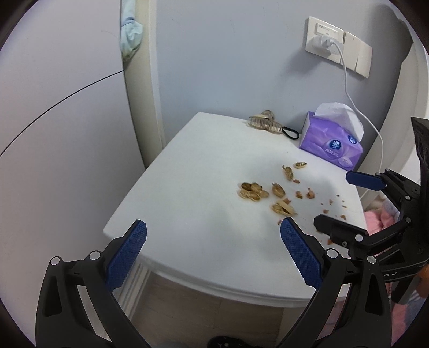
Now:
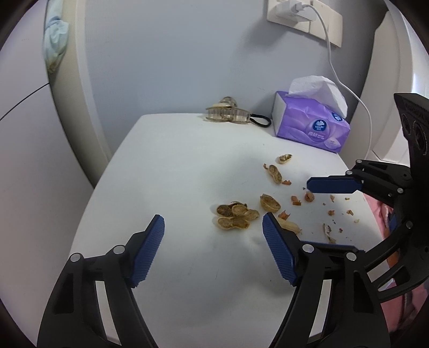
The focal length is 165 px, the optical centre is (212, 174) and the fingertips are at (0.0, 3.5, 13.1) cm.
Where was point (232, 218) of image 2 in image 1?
[250, 192]
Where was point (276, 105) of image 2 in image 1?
[306, 123]
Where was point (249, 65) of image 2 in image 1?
[287, 87]
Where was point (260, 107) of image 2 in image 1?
[293, 123]
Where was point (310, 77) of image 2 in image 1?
[334, 103]
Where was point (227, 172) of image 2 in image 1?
[254, 165]
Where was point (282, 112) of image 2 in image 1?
[306, 129]
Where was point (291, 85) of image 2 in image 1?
[318, 108]
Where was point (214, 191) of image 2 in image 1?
[242, 174]
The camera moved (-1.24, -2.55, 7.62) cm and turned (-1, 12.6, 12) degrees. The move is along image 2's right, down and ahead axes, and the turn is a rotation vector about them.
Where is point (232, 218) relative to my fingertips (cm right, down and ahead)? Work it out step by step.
In image 1: (250, 192)
Lens distortion: small
Without the rotation = (250, 192) rotated by (1, -12.6, -12) degrees = (216, 184)
Disparity in y = 184 − 218 = -34 px
Pixels from centre = 184 − 174 = 10 px
Depth = (focal length × move down − pixels from centre × move ahead) ÷ disparity = (165 × (-2.55) − 10 × 7.62) ÷ (-34) = (-420.75 − 76.2) ÷ (-34) = -496.95 ÷ (-34) = 14.6 cm
Right of the camera = (x − centre x) × depth ÷ focal length = (232 − 212) × 14.6 ÷ 165 = 1.8 cm
Down from the camera = (y − centre y) × depth ÷ focal length = (218 − 174) × 14.6 ÷ 165 = 3.9 cm
Offset = (right, down, depth) − fingertips = (1.8, 3.9, 14.6) − (0.0, 3.5, 13.1) = (1.8, 0.4, 1.5) cm
Would the fingertips close on that exact spot? maybe
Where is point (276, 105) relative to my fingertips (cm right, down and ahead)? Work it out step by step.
In image 1: (306, 123)
Lens distortion: too large to triangulate
Estimated depth ≈ 27.1 cm
Right of the camera ≈ 11.8 cm
Down from the camera ≈ -12.9 cm
Offset = (right, down, depth) − fingertips = (11.8, -12.9, 27.1) − (0.0, 3.5, 13.1) = (11.8, -16.4, 14.0) cm
Would the fingertips close on that exact spot? no
